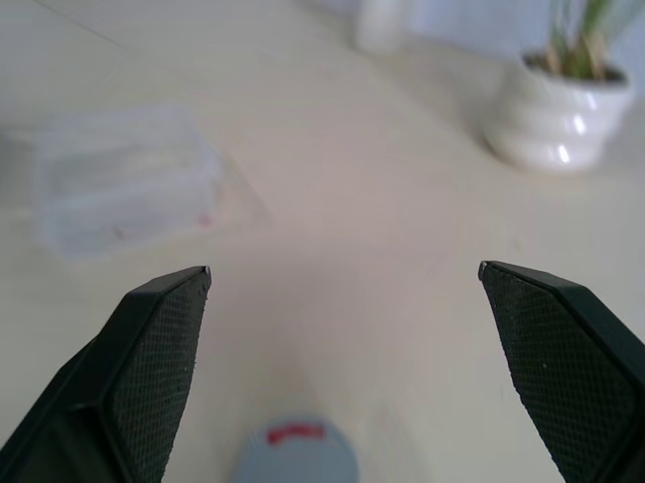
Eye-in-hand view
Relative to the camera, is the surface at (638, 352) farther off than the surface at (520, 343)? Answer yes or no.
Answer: No.
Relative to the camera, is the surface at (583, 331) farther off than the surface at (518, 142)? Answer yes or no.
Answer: No.
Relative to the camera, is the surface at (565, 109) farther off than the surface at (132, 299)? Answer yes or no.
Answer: Yes.
